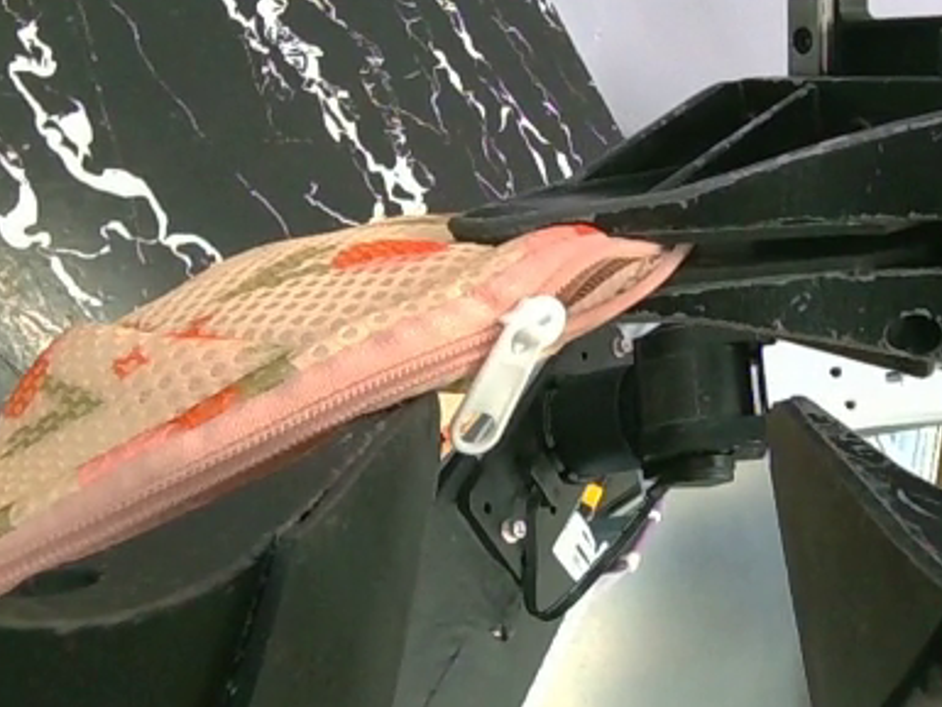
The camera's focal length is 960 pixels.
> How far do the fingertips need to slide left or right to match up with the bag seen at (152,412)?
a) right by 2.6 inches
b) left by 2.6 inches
b)
